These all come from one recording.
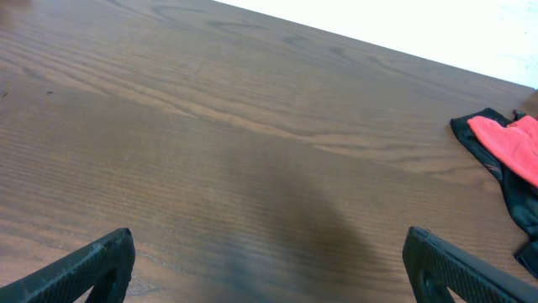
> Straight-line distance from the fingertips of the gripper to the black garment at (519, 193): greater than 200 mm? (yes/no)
Yes
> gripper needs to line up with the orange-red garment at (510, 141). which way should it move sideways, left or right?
Right
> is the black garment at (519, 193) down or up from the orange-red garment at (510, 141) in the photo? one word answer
Down
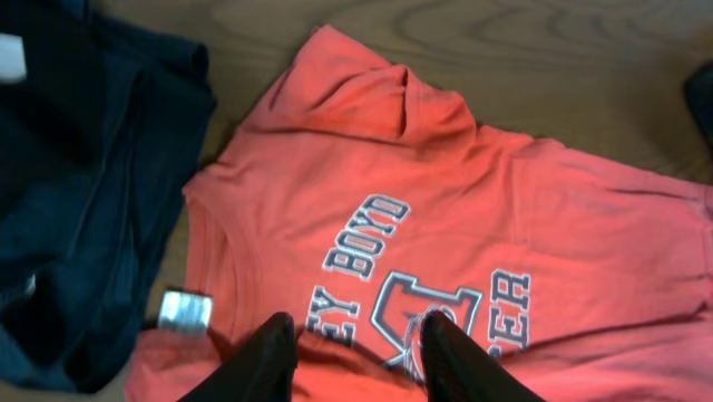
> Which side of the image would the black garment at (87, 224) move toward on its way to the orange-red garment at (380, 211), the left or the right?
Right
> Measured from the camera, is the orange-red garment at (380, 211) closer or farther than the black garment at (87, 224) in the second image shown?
Farther
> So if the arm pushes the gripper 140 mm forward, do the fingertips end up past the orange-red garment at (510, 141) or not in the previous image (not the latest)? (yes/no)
No
